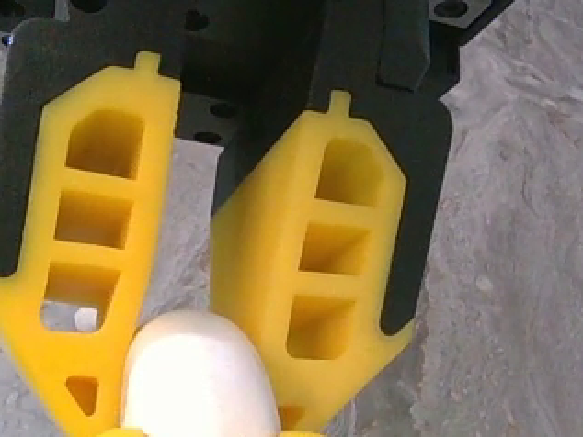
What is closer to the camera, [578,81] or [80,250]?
[80,250]

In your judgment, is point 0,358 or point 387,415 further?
point 387,415

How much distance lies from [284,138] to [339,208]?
0.053 feet

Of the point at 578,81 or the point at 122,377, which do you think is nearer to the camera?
the point at 122,377

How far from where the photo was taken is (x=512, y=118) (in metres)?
0.562

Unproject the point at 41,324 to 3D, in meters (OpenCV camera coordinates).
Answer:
(-0.039, 0.016, 0.108)

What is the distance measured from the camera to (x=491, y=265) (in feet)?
1.532

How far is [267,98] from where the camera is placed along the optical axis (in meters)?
0.143

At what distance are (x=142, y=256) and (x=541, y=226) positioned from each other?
42.8 cm

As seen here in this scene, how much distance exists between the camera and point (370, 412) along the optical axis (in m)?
0.384

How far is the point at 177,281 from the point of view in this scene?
0.403 m

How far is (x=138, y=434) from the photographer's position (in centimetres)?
8.9

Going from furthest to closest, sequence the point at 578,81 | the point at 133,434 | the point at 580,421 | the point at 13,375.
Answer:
the point at 578,81
the point at 580,421
the point at 13,375
the point at 133,434

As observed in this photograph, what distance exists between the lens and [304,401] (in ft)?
0.401

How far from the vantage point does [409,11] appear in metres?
0.130

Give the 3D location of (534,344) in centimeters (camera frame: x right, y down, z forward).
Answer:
(13.9, 7.3, 43.6)

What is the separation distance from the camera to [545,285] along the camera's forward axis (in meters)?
0.466

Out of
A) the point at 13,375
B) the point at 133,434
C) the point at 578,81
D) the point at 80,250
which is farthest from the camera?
the point at 578,81

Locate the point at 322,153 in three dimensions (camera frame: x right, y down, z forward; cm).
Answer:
(0.5, -1.1, 12.3)

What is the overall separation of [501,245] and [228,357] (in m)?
0.408

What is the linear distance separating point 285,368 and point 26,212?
4.9 centimetres
